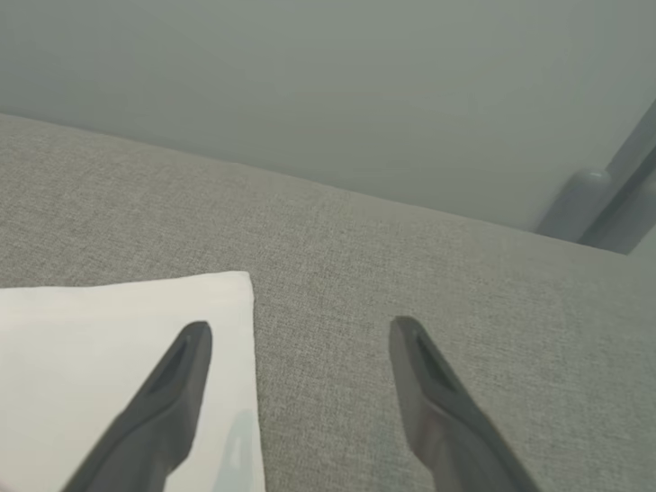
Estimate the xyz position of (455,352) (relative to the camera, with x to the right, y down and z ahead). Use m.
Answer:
(0.054, 0.046, 0.189)

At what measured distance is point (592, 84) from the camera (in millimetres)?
433

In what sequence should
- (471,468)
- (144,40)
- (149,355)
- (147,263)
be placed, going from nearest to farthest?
(471,468), (149,355), (147,263), (144,40)

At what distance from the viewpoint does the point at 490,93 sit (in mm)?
464

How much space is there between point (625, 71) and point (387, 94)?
8.40 inches

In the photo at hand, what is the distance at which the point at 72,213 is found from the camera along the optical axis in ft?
0.764

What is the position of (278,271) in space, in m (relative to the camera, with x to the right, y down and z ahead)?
(-0.024, 0.012, 0.211)

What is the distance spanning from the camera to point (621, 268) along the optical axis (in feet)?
0.778

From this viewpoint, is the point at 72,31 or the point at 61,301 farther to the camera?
the point at 72,31

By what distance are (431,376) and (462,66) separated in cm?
43.1

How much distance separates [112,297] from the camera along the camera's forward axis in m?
0.190

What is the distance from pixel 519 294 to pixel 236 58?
1.390ft

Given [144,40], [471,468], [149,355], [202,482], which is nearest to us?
[471,468]

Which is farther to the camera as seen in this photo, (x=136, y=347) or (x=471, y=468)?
(x=136, y=347)

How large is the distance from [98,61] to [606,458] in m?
0.644

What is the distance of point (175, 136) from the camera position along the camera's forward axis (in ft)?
2.012

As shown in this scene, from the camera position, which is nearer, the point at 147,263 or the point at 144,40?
the point at 147,263

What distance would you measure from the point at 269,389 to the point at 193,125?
0.503 m

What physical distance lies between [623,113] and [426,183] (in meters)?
0.201

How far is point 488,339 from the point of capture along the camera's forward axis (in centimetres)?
19.6

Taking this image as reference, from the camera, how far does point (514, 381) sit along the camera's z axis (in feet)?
0.595

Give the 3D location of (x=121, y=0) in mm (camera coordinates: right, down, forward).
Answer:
(-229, -272, 499)

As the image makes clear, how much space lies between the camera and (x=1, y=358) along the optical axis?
165mm
